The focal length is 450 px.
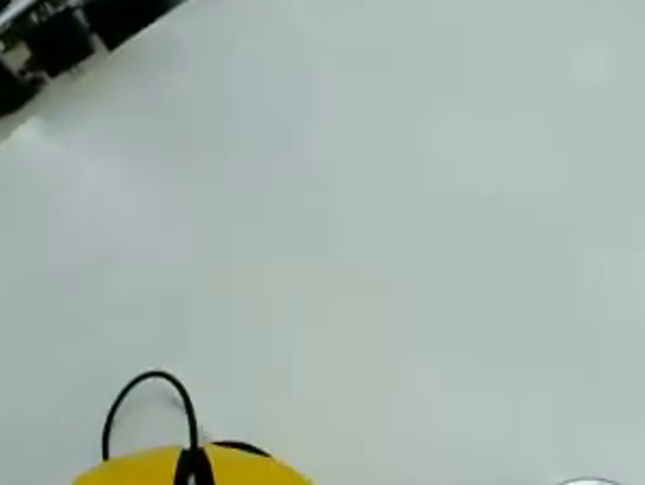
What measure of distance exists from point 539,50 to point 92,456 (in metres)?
0.285

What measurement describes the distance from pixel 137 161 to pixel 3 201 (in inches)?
5.10

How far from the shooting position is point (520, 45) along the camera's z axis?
22.6 centimetres

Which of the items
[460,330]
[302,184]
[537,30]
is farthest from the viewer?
[537,30]

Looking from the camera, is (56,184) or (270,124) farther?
(56,184)

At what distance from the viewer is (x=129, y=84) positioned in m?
0.339

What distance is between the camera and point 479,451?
0.109 metres

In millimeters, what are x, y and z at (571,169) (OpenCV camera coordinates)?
(103, -27, 162)

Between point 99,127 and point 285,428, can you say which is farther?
point 99,127

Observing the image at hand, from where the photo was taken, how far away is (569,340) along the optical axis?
122 mm

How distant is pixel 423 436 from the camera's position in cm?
11.6

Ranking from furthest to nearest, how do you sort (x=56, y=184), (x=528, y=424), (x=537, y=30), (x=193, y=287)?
(x=56, y=184) > (x=537, y=30) > (x=193, y=287) > (x=528, y=424)

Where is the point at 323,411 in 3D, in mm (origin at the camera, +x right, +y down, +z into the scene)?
(2, 50, 128)

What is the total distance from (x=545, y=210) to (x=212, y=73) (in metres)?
0.243

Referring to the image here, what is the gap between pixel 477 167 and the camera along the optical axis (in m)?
0.176

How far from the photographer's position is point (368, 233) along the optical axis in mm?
169

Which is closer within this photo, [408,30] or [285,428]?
[285,428]

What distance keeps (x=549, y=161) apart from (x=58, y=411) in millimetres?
219

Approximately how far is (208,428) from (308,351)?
0.040m

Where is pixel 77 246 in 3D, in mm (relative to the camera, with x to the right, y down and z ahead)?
(-125, 3, 209)

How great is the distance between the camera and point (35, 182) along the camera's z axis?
27.5cm

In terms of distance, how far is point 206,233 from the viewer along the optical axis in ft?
0.626

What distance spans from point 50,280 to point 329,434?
16.1 cm
